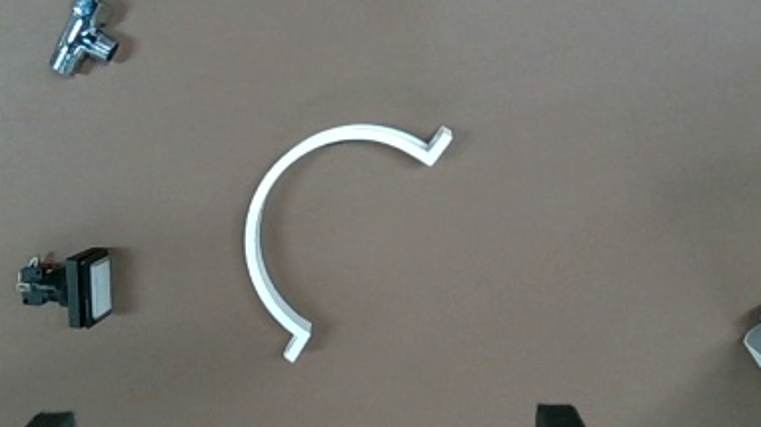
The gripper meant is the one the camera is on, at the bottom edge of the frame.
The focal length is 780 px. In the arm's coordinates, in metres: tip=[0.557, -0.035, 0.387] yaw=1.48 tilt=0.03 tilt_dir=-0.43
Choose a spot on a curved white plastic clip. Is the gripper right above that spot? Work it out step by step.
Curved white plastic clip: at (356, 132)
Where the gripper would land: (351, 155)
Offset right in the picture ≈ 0.003 m
Offset up in the picture ≈ 0.017 m
Picture right, in the arm's axes = (cos(yaw), sin(yaw)) = (cos(1.48), sin(1.48)) = (0.091, 0.996)
Picture up, in the arm's axes = (-sin(yaw), cos(yaw)) = (-0.996, 0.091)
Move = offset right * picture right + offset up * picture up = 0.003 * (0.091, 0.996) + 0.017 * (-0.996, 0.091) = (-0.017, 0.005) m
Goal = tip + move = (0.557, -0.035) + (-0.017, 0.005) = (0.540, -0.030) m
Distance to move = sqrt((-0.017)^2 + 0.005^2) = 0.018 m
Lined up (within 0.02 m)? 0.018 < 0.02, so yes
